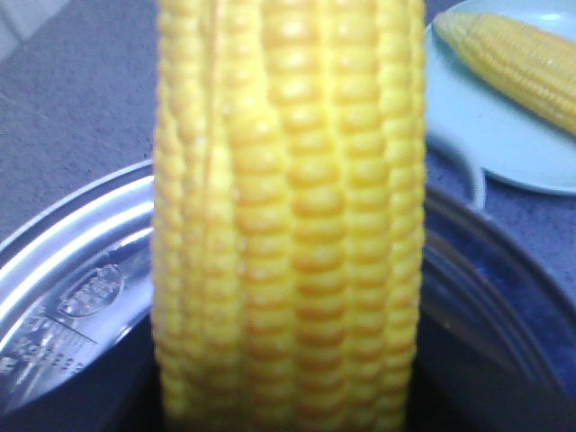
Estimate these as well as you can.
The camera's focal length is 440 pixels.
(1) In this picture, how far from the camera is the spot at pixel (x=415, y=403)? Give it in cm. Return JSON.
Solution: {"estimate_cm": 8.2}
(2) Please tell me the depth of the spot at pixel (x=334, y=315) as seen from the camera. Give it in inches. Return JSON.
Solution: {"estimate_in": 2.9}
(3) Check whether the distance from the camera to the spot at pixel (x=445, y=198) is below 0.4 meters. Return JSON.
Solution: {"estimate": true}
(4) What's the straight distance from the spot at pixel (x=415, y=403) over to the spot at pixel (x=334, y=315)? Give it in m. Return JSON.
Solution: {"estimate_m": 0.025}
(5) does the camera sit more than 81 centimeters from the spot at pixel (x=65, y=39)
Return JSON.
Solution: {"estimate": false}
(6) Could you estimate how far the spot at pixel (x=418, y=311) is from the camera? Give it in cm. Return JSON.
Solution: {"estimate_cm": 9.1}
